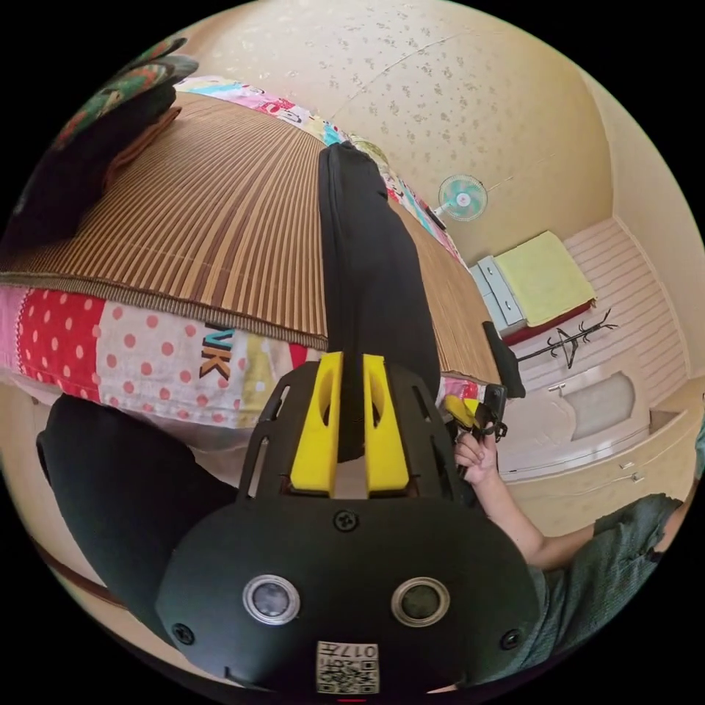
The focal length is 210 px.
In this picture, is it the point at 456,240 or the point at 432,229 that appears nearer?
the point at 432,229

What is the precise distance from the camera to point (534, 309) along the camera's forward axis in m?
1.734

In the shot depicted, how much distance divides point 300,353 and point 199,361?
0.094 meters

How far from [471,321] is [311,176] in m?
0.801

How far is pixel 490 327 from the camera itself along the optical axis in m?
0.977

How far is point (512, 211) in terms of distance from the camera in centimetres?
145.8

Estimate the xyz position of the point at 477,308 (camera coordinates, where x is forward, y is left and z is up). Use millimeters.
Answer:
(1011, -684, 281)

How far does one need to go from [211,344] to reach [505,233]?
9.308 feet

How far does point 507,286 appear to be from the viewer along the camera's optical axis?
1.885 metres

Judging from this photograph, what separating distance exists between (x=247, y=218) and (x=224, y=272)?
0.330 ft

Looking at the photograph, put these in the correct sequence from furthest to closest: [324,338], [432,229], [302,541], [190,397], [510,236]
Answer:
[510,236] → [432,229] → [324,338] → [190,397] → [302,541]

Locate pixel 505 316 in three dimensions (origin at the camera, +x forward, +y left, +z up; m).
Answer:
(1.892, -1.659, 0.460)

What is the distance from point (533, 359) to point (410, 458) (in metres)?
2.872

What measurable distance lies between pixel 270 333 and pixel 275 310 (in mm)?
27

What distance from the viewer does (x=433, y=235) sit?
103.9 cm

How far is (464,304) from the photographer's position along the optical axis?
2.704ft

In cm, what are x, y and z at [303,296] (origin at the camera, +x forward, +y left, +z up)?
(22.2, 5.7, 7.0)

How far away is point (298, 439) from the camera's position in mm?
73

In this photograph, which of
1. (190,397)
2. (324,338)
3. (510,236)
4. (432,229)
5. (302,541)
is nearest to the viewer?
(302,541)

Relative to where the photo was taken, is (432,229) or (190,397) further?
(432,229)

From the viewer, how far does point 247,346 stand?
16.6 cm

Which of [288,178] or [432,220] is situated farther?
[432,220]

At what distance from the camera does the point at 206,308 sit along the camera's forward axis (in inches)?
5.57
